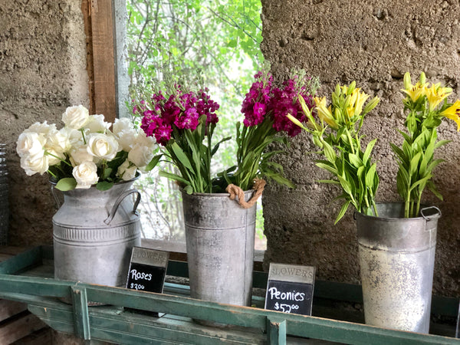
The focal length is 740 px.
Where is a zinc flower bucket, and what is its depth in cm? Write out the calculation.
Location: (219, 247)
Edge pixels: (213, 193), (227, 302)
Size in the image = √((227 - 213)² + (302 - 193)²) = 110 px
Actual size ≈ 28.3 cm
Depth = focal length · actual size / size in the image = 740 · 28.3 / 110 = 190.4 cm
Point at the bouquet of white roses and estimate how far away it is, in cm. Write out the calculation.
Location: (85, 151)
Edge pixels: (16, 149), (152, 151)
Size in the image = √((152 - 16)² + (151 - 149)²) = 136 px
Actual size ≈ 37.1 cm
Depth = focal length · actual size / size in the image = 740 · 37.1 / 136 = 201.9 cm
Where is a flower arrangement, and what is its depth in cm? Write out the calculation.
Location: (202, 119)
Edge pixels: (146, 135), (304, 118)
Size in the image = √((304 - 146)² + (135 - 118)²) = 159 px
Actual size ≈ 40.5 cm
Depth = focal length · actual size / size in the image = 740 · 40.5 / 159 = 188.5 cm
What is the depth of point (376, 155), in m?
1.985
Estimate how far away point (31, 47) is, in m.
2.424
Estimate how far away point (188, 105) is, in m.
1.850
